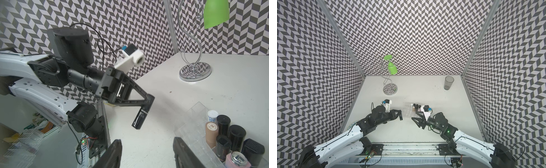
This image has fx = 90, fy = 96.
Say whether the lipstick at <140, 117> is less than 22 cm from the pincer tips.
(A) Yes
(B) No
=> A
